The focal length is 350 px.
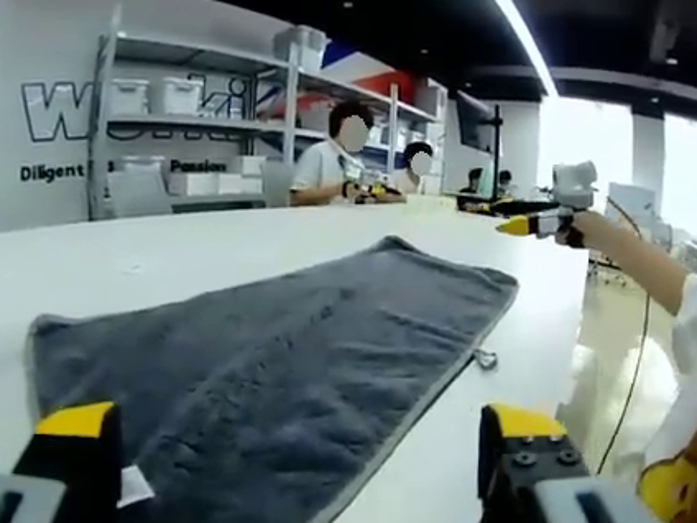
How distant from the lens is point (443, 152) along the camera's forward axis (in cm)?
519.3

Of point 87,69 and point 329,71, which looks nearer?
point 87,69

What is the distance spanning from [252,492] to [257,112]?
340.1 cm

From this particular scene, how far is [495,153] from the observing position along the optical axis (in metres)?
2.173

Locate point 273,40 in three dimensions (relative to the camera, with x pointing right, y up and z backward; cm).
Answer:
(-70.7, 221.7, -291.0)

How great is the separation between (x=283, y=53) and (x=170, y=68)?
108.5 cm

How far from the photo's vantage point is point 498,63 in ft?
14.421

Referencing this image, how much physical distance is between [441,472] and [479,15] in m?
4.454

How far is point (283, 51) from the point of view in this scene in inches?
110.79

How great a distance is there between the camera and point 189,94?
1.972m

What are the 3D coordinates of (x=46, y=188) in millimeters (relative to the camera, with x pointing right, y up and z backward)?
(-2060, 497, -1672)

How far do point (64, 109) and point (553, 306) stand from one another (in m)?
2.818

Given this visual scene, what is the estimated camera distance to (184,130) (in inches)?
93.12

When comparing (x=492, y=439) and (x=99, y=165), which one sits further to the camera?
(x=99, y=165)

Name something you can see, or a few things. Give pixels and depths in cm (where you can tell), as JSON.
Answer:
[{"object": "small white tag", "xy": [133, 485]}, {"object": "dark grey towel", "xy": [276, 382], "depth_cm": 26.3}]

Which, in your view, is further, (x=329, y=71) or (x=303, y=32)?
(x=329, y=71)

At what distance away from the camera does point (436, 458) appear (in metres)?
0.207

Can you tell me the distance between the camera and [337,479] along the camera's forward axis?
0.174m
